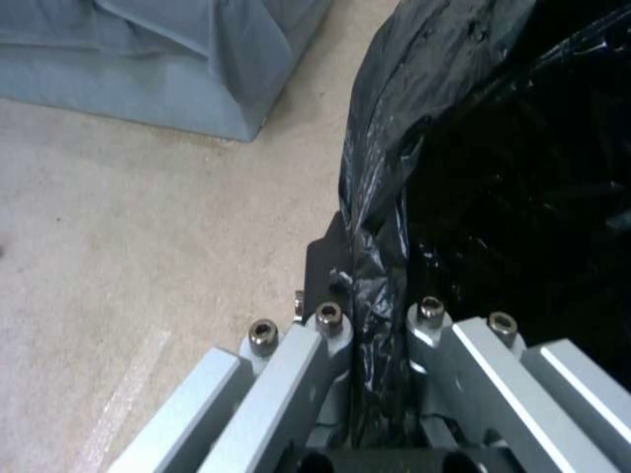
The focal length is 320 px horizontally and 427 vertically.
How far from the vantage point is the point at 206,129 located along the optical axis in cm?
77.7

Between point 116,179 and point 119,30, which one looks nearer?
point 119,30

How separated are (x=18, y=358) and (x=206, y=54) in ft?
1.771

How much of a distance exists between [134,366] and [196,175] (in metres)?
0.336

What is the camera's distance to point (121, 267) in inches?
25.45

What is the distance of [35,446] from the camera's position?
50.1 centimetres

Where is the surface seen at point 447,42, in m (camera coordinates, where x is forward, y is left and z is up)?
(0.116, -0.048, 0.055)

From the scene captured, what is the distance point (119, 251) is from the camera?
0.667 meters

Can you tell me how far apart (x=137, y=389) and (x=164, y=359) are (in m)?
0.051

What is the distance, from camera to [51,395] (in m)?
0.538

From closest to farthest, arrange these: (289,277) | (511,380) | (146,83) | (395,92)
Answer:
(511,380), (395,92), (289,277), (146,83)

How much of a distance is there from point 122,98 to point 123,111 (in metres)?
0.044

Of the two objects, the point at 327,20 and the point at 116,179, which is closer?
the point at 116,179

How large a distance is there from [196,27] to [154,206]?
0.307 metres

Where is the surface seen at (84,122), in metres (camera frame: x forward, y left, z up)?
(0.939, 0.675, 0.265)

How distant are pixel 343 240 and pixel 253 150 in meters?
0.646

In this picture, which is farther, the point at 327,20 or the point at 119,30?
the point at 327,20

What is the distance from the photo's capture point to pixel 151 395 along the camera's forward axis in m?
0.504

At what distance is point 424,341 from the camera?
0.096 metres

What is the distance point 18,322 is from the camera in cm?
62.7

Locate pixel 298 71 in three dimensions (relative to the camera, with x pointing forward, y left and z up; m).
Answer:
(0.849, 0.042, 0.339)

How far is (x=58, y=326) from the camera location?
607 mm

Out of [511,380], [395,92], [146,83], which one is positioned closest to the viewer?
[511,380]
